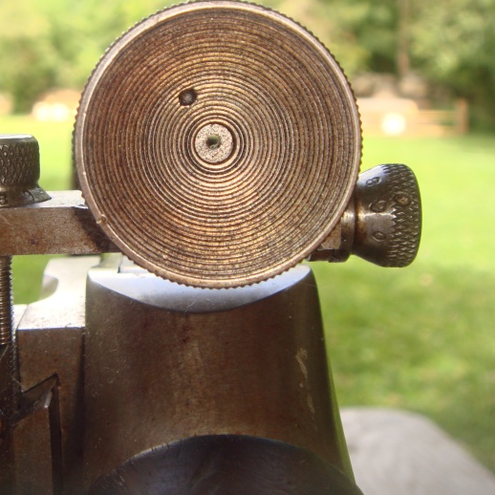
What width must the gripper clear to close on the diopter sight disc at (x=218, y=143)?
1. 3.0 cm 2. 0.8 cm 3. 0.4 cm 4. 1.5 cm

1

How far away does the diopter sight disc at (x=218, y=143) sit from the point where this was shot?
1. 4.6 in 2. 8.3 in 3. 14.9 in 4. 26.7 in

1

